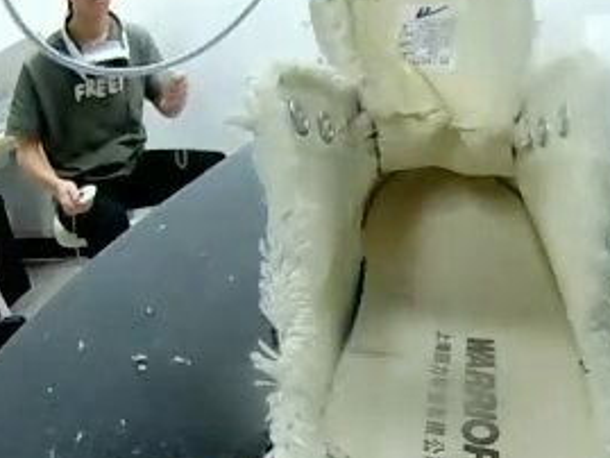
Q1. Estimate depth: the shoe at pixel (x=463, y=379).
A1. Estimated at 0.112 metres.

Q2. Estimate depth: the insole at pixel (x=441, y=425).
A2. Estimated at 0.101 metres.

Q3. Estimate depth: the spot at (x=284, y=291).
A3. Estimated at 0.096 metres.

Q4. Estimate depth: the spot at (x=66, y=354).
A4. Estimated at 0.195 metres.

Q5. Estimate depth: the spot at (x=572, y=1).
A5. Estimated at 1.215 metres.

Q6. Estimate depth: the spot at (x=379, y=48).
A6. Estimated at 0.152 metres.

